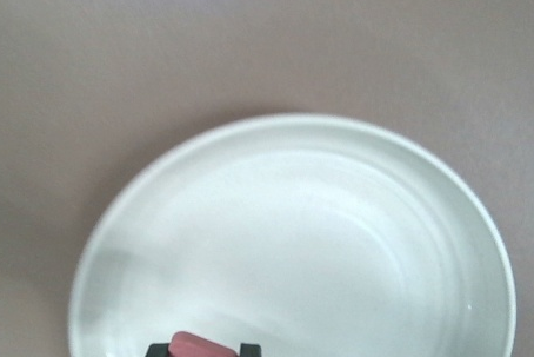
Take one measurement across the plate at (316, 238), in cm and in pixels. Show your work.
Real span ≈ 18.9 cm
Edges: (90, 236), (514, 312)
Span in the image = sqrt((514 - 90)^2 + (312 - 236)^2) = 431 px
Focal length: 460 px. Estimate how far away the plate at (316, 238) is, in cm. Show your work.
Distance = focal length * real span / span in the image = 460 * 18.9 / 431 = 20.2 cm
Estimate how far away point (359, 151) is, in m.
0.195
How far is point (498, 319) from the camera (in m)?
0.206
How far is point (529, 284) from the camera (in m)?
0.226
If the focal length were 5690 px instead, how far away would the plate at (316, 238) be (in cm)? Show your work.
Distance = focal length * real span / span in the image = 5690 * 18.9 / 431 = 249.5 cm
